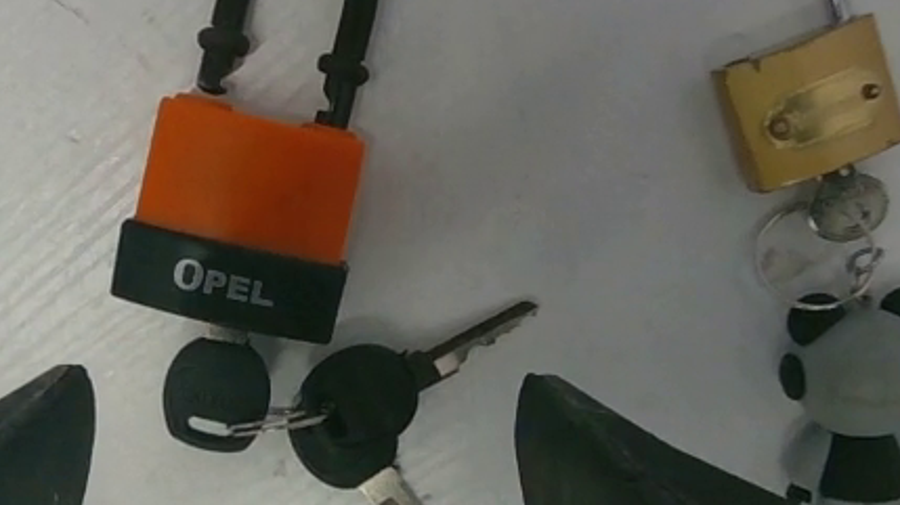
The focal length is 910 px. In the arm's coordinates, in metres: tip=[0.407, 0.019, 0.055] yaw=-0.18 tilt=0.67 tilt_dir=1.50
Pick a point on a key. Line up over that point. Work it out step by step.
Key: pixel (219, 382)
Spot straight below the gripper: (318, 335)
Offset right in the picture ≈ -0.021 m
Offset up in the picture ≈ -0.013 m
Picture right, in the arm's axes = (cos(yaw), sin(yaw)) = (cos(-0.18), sin(-0.18)) = (0.984, -0.179)
Picture up, in the arm's axes = (-sin(yaw), cos(yaw)) = (0.179, 0.984)
Move = offset right × picture right + offset up × picture up = -0.021 × (0.984, -0.179) + (-0.013) × (0.179, 0.984) = (-0.023, -0.009) m
New position = tip + move = (0.407, 0.019) + (-0.023, -0.009) = (0.384, 0.010) m
Length of the move = √((-0.023)² + (-0.009)²) = 0.025 m
Already lined up (within 0.02 m)? 0.025 ≥ 0.02, so no
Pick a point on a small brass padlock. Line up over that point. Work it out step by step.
Small brass padlock: pixel (812, 110)
Spot straight below the gripper: (318, 335)
Offset right in the picture ≈ 0.095 m
Offset up in the picture ≈ 0.045 m
Picture right, in the arm's axes = (cos(yaw), sin(yaw)) = (cos(-0.18), sin(-0.18)) = (0.984, -0.179)
Picture up, in the arm's axes = (-sin(yaw), cos(yaw)) = (0.179, 0.984)
Move = offset right × picture right + offset up × picture up = 0.095 × (0.984, -0.179) + 0.045 × (0.179, 0.984) = (0.102, 0.027) m
New position = tip + move = (0.407, 0.019) + (0.102, 0.027) = (0.509, 0.046) m
Length of the move = √(0.102² + 0.027²) = 0.106 m
Already lined up (within 0.02 m)? 0.106 ≥ 0.02, so no
